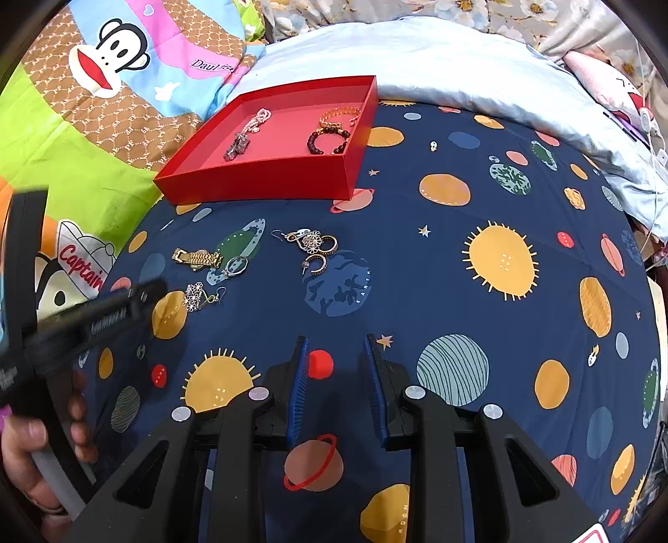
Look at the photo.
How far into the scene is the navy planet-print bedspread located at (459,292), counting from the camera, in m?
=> Around 0.168 m.
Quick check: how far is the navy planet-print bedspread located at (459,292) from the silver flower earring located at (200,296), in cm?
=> roughly 20.6 cm
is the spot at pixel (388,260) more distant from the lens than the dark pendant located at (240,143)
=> no
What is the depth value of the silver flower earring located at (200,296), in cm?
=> Estimated at 20.2 cm.
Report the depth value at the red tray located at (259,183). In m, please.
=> 0.223 m, roughly.
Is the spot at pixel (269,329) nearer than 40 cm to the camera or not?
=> yes
